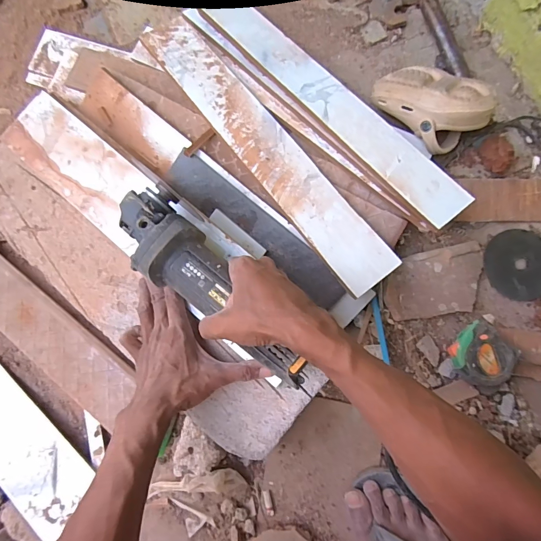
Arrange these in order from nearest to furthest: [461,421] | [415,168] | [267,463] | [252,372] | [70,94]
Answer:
1. [461,421]
2. [252,372]
3. [415,168]
4. [267,463]
5. [70,94]

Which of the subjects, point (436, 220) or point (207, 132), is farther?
point (207, 132)

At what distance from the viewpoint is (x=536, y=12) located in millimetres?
446

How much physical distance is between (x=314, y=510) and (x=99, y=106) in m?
0.630

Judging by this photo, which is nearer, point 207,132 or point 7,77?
point 207,132

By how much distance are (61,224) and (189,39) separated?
32.7 cm

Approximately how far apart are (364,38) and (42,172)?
51.3 centimetres

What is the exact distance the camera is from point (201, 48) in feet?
1.747

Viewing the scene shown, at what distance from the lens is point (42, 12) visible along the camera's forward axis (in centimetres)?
64.0

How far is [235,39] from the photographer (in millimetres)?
521

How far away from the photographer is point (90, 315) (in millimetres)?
455

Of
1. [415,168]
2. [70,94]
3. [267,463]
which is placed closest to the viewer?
[415,168]

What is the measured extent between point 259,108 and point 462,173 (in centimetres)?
30.9

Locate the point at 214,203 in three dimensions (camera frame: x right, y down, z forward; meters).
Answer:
(-0.078, -0.092, 0.498)

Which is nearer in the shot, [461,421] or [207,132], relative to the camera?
[461,421]

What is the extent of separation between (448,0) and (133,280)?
61.3cm

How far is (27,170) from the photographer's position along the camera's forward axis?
488mm

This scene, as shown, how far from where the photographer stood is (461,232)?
0.520 m

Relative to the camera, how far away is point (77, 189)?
46.8 centimetres

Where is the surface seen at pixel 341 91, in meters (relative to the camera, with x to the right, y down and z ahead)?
(0.097, -0.244, 0.493)

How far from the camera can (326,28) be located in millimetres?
573

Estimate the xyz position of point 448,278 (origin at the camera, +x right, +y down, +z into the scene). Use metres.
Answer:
(0.243, 0.011, 0.493)

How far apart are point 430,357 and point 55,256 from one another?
51.6cm
